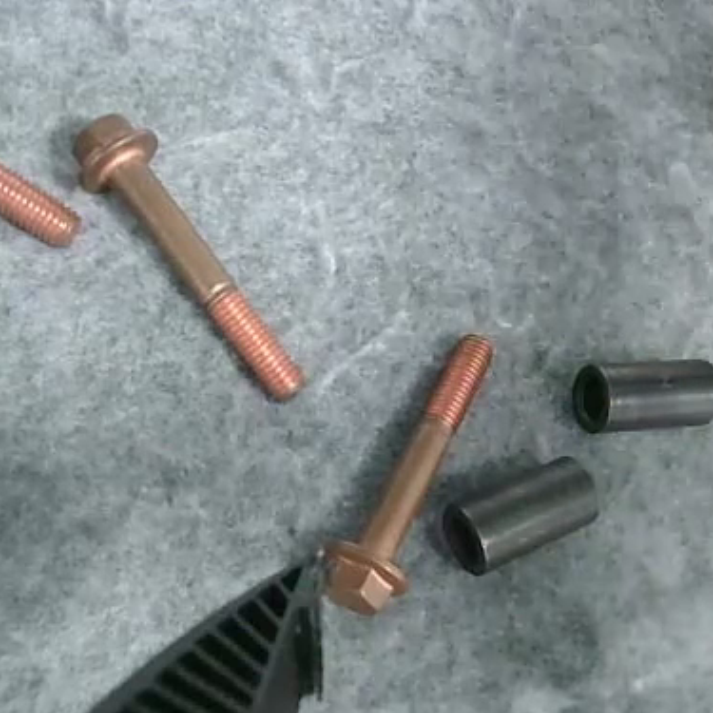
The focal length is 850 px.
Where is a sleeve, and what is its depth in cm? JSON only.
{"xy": [523, 514], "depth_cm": 19.6}
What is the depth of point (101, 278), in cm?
19.8
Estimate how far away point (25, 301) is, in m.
0.191
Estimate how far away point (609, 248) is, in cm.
24.0
